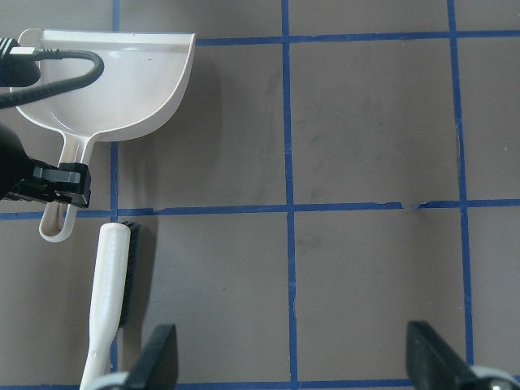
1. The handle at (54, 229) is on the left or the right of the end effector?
Left
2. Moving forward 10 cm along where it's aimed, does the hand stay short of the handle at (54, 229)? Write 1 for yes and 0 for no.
1
